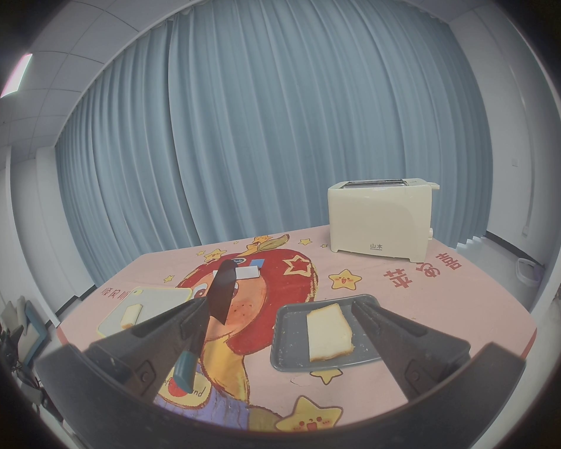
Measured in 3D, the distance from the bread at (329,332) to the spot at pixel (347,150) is 103.4 cm.
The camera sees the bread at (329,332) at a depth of 16.4 cm.
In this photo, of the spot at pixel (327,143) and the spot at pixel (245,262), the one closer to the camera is the spot at pixel (245,262).
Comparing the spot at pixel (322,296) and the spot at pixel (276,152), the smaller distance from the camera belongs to the spot at pixel (322,296).
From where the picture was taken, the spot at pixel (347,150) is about 89.7 cm away.
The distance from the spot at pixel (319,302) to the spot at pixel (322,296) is 2.9 cm.
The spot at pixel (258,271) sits 33.6 cm from the camera.
